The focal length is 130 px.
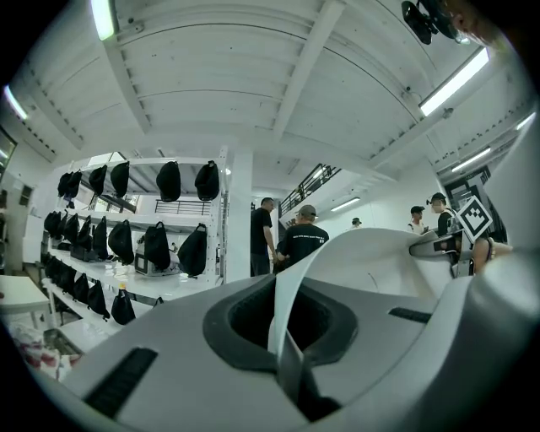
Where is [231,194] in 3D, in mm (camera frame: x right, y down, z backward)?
(-399, -196, -1225)

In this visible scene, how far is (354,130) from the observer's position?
1483mm

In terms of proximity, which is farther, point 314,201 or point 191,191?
point 314,201

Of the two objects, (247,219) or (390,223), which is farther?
(390,223)

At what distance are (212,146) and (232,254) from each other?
1430 mm

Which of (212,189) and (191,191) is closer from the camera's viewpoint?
(212,189)

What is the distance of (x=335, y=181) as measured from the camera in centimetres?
308.4

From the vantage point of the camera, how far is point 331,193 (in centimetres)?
326.2

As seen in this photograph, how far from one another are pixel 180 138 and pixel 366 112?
96.65 inches

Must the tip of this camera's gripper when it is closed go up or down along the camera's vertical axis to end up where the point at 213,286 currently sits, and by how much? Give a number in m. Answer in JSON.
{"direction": "down", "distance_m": 0.332}

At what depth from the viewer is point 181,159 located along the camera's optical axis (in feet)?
2.35

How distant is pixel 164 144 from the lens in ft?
4.34

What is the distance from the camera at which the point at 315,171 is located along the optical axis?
4293 millimetres

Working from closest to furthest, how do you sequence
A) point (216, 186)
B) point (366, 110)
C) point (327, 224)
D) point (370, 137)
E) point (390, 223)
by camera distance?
1. point (216, 186)
2. point (366, 110)
3. point (370, 137)
4. point (390, 223)
5. point (327, 224)

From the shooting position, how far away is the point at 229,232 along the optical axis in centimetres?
111.9

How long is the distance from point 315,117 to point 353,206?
3.34 meters

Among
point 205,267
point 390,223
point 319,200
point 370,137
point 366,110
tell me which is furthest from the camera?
point 319,200

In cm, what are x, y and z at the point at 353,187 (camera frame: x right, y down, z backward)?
(231.1, -74.7, -319.5)

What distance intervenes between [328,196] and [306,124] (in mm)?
2305

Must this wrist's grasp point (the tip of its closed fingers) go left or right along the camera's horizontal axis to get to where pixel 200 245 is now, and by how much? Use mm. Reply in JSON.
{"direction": "left", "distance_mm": 373}

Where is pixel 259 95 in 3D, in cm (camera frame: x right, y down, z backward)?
(-13.8, -132.9, -112.0)

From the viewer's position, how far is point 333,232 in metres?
4.62

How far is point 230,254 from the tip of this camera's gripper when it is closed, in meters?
1.07

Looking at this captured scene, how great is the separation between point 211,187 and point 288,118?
4.085ft

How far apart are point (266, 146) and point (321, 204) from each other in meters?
3.18

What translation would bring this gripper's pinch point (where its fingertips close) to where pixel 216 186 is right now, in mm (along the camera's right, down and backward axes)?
(-330, -213, -589)

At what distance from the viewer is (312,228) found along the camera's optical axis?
1178mm
